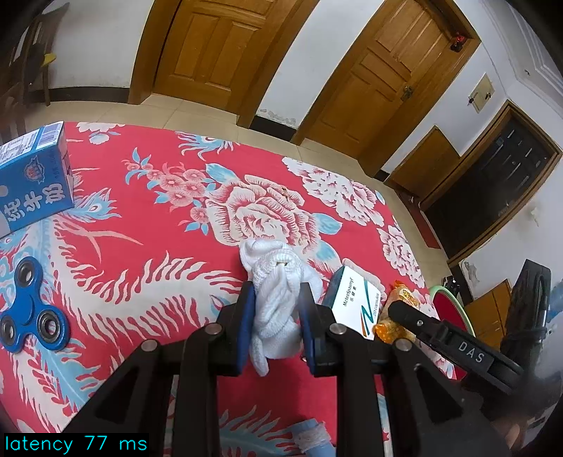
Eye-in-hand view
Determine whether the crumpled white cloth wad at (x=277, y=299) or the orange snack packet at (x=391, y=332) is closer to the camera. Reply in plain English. Looks like the crumpled white cloth wad.
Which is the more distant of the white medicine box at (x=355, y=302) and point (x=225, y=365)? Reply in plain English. It's the white medicine box at (x=355, y=302).
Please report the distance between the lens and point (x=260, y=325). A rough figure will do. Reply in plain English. The depth is 10 centimeters.
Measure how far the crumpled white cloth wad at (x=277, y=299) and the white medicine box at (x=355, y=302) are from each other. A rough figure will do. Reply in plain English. I get 9 centimeters.
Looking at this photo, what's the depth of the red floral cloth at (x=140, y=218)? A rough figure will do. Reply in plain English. It's roughly 15 centimeters from the lens.
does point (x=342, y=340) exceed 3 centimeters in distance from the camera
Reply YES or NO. YES
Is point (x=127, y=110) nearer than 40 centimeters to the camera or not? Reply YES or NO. NO
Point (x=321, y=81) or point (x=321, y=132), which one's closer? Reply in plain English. That would be point (x=321, y=81).
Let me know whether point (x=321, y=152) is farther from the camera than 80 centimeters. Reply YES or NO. YES
